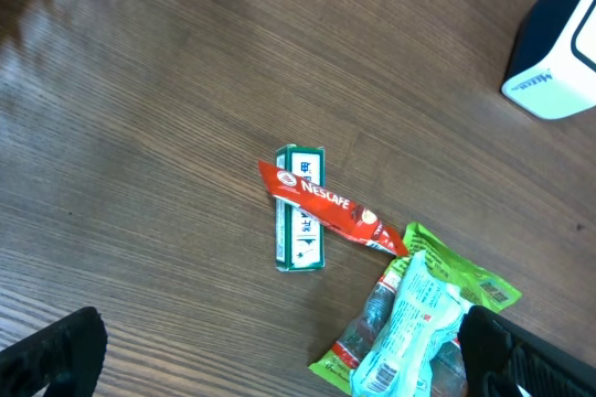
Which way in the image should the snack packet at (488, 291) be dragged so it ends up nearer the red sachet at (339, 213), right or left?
left
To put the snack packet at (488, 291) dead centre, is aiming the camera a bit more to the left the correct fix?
no
